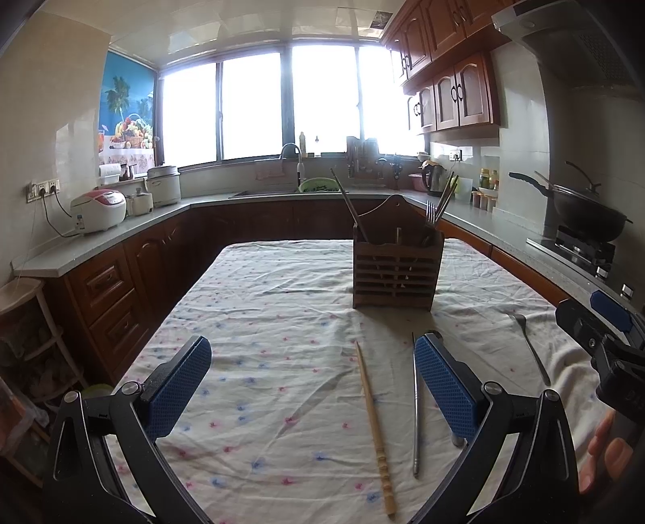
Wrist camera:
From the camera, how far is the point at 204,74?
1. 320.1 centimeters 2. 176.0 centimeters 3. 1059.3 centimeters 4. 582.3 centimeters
2
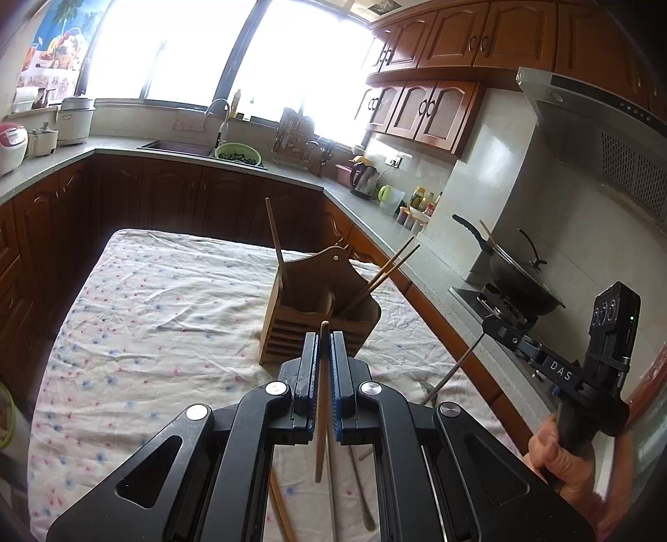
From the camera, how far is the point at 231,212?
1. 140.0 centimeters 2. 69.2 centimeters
1
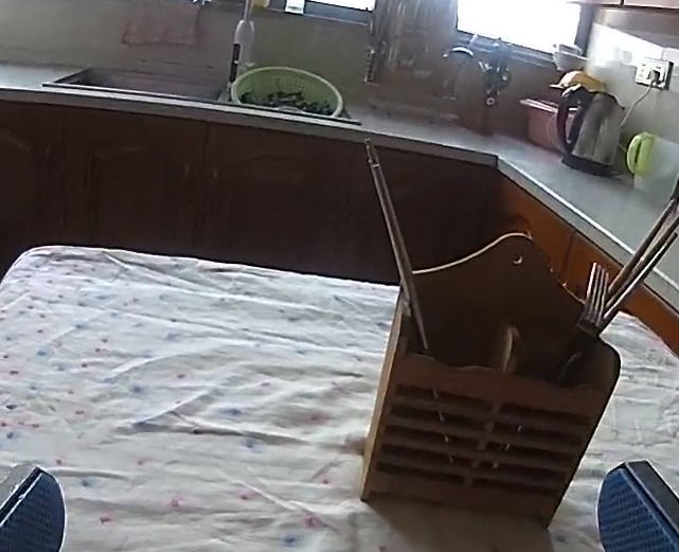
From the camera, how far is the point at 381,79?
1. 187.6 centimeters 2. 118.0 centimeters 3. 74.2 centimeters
1
